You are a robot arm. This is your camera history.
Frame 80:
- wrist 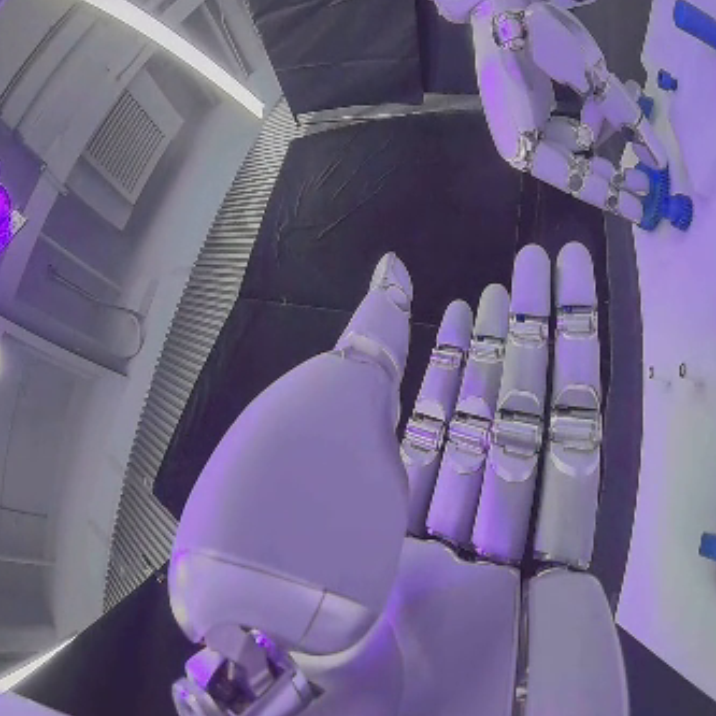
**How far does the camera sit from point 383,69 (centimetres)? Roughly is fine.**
96 centimeters

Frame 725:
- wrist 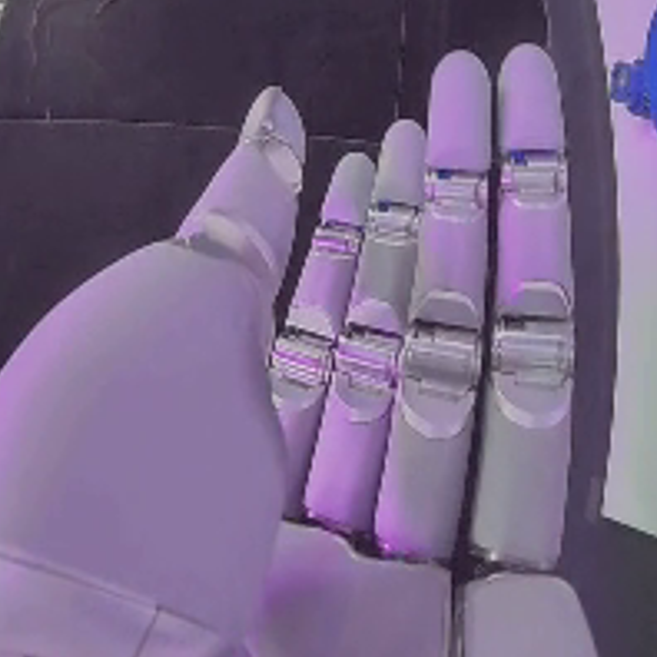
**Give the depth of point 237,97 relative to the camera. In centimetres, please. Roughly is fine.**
74 centimeters

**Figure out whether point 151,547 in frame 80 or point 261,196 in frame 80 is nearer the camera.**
Point 151,547 in frame 80

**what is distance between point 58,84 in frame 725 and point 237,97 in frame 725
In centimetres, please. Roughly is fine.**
44 centimeters

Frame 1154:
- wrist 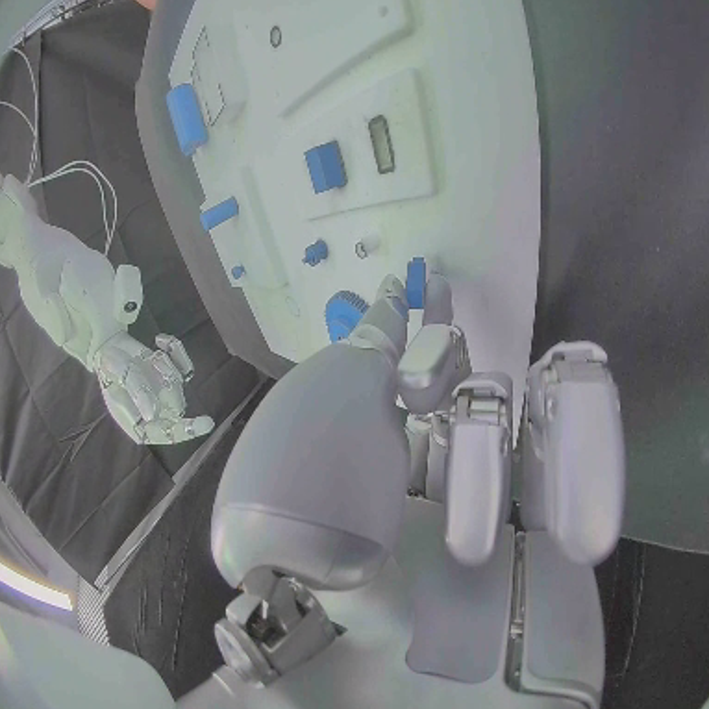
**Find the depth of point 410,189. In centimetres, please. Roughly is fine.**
12 centimeters

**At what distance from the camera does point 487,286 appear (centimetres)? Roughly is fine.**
12 centimeters

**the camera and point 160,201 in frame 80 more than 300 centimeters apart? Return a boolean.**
False

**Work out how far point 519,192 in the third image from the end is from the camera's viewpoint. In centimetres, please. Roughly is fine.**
75 centimeters

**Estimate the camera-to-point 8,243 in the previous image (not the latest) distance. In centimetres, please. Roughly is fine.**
75 centimeters

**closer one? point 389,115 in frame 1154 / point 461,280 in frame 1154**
Point 389,115 in frame 1154

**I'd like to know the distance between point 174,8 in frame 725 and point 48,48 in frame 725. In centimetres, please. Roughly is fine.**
34 centimeters

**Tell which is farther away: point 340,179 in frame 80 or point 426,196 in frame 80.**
Point 340,179 in frame 80

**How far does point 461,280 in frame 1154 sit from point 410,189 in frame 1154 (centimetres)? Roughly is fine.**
5 centimeters

